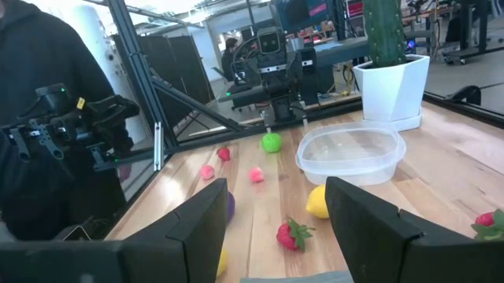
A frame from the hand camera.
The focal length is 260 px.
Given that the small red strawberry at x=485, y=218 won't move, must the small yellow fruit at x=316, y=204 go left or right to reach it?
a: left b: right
b
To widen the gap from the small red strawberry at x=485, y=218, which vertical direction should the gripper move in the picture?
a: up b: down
a
